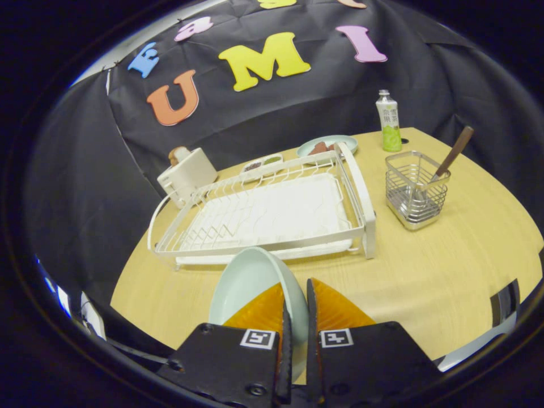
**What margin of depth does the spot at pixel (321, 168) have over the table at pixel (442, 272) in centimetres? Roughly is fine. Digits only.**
32

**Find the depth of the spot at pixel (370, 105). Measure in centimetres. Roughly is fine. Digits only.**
57

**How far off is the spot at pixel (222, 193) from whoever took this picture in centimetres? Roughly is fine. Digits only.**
56

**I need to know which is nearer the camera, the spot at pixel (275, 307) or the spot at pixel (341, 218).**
spot at pixel (275, 307)

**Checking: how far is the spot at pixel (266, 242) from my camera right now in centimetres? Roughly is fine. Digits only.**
31

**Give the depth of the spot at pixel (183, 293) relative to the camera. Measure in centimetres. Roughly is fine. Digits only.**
28

